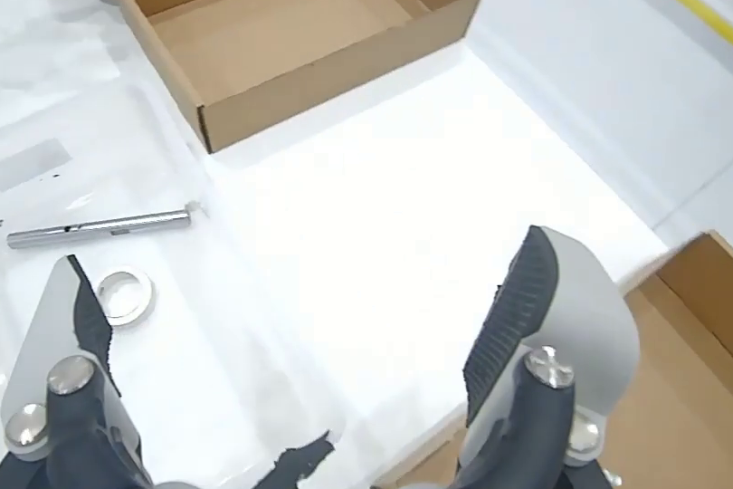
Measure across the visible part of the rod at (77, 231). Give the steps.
Physical size ≈ 15.1 cm
Endpoints: (7, 242), (190, 215)
Size in the image = √((190 − 7)² + (242 − 215)²) = 185 px
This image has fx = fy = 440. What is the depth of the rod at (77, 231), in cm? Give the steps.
Depth = focal length × physical size / size in the image = 440 × 15.1 / 185 = 35.9 cm
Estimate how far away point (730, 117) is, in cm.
130.0
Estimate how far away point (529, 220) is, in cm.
39.9
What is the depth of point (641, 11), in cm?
150.7
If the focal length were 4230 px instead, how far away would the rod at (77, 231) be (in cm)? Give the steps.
Depth = focal length × physical size / size in the image = 4230 × 15.1 / 185 = 345.3 cm
